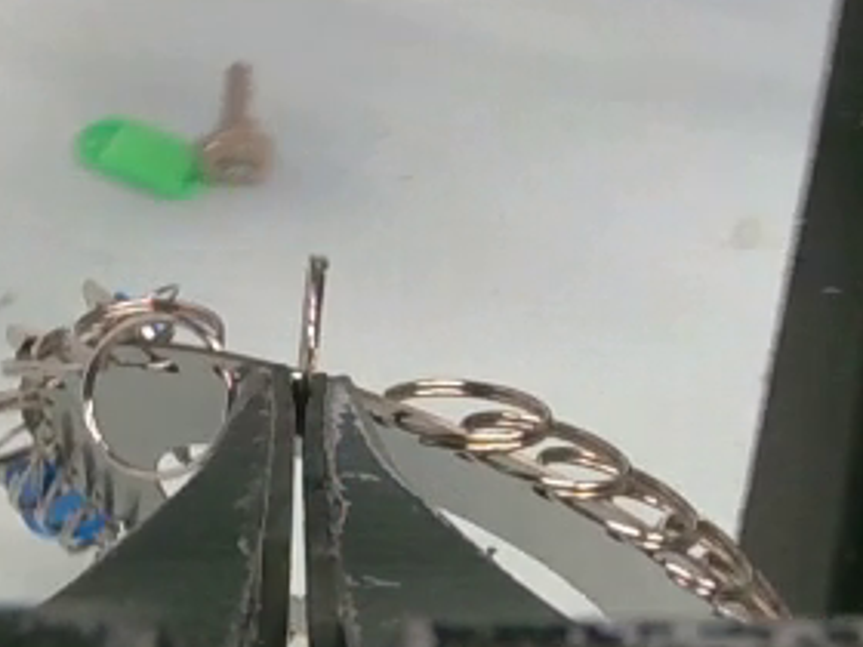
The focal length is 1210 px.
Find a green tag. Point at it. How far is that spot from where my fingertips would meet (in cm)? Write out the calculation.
Where the fingertips would meet: pixel (297, 402), depth ≈ 14.9 cm
Green tag: pixel (140, 155), depth ≈ 43.0 cm
Forward = object depth − fingertip depth = 43.0 − 14.9 = 28.1 cm
Right of the fingertips ≈ -6.0 cm
Down from the fingertips ≈ -5.5 cm
Distance = √(forward² + right² + down²) = √(28.1² + (-6.0)² + (-5.5)²) = 29.3 cm
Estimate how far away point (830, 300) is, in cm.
41.3
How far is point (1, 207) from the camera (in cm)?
42.3
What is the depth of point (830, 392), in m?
0.394
